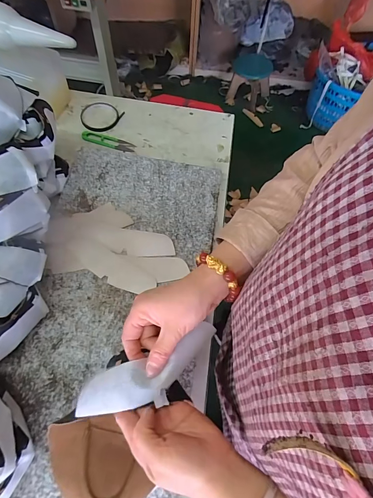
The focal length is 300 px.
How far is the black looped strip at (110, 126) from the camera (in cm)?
70.1
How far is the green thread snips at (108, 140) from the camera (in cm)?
66.8
